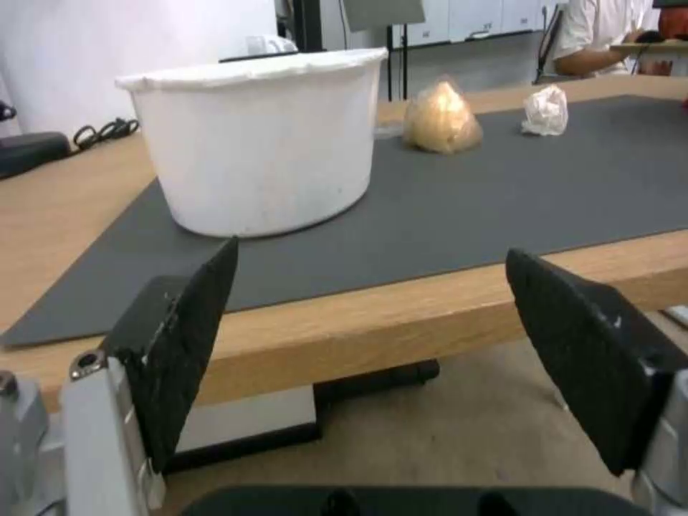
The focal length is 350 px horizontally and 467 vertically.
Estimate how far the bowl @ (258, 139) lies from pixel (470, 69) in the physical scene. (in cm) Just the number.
323.6
